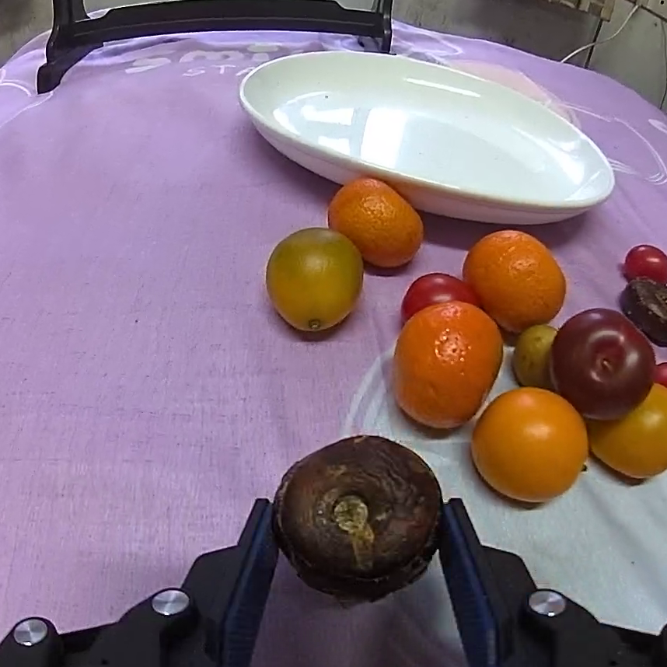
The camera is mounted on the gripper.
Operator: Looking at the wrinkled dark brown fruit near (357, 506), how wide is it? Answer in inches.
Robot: around 1.6 inches
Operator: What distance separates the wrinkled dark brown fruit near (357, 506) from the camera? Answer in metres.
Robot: around 0.107 metres
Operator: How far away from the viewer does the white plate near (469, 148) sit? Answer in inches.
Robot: around 11.7 inches
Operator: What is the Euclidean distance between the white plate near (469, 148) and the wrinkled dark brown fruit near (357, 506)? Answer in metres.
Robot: around 0.287 metres
